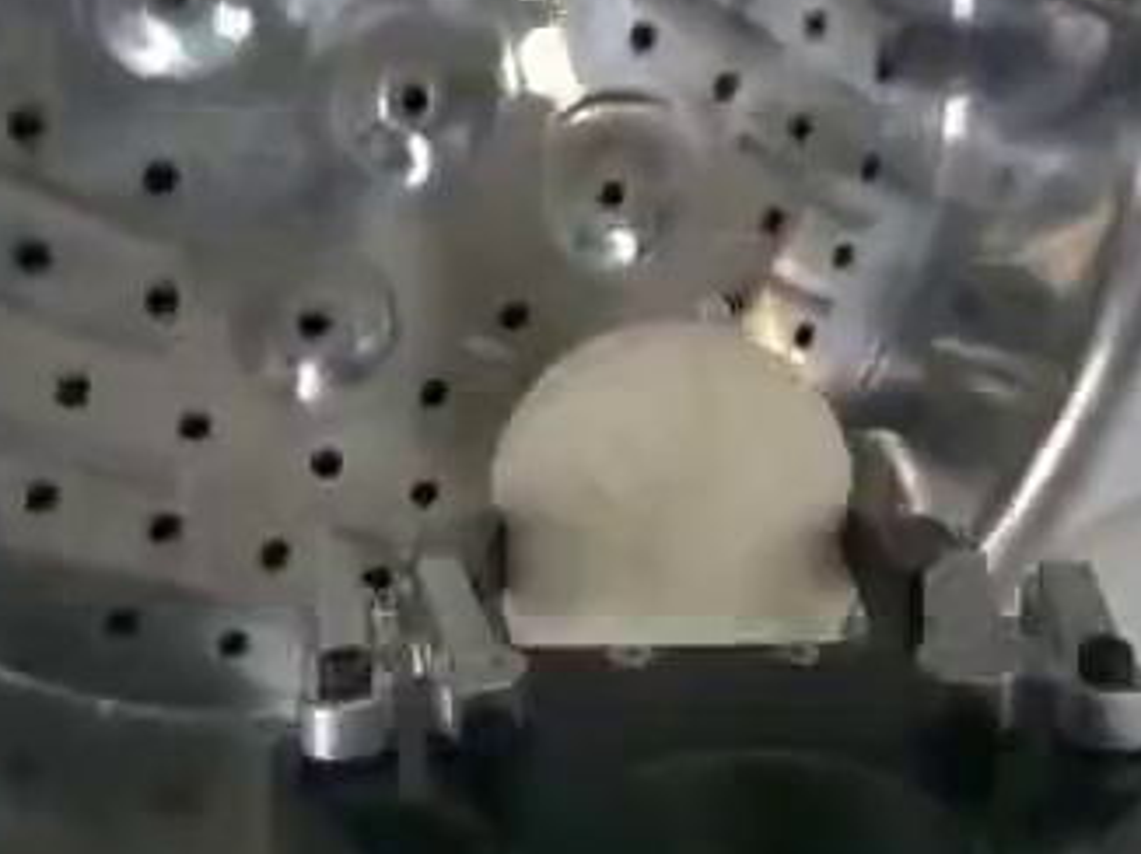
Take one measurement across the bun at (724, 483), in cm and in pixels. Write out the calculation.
Physical size: about 6.5 cm
Opposite edges: (491, 483), (852, 483)
Size in the image = 852 - 491 = 361 px
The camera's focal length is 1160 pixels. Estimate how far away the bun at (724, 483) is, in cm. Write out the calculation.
Distance = focal length * physical size / size in the image = 1160 * 6.5 / 361 = 20.9 cm
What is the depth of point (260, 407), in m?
0.24
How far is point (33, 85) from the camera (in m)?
0.21
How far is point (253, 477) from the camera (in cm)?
24.8
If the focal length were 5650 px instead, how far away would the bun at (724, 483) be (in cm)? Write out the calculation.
Distance = focal length * physical size / size in the image = 5650 * 6.5 / 361 = 101.7 cm
